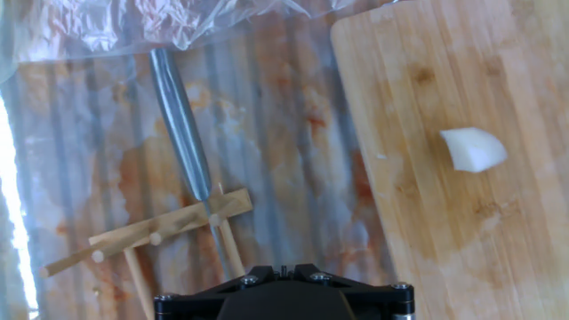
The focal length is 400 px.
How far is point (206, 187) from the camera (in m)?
0.289
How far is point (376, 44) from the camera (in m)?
0.358
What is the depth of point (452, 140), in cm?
33.3
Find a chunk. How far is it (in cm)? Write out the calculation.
Pixel: (474, 148)
Edge pixels: (451, 155), (495, 137)
Size in pixels = sqrt((495 - 451)**2 + (155 - 137)**2) = 48 px
Physical size ~ 3.9 cm
Distance from the camera = focal length * physical size / size in pixels = 400 * 3.9 / 48 = 32.5 cm
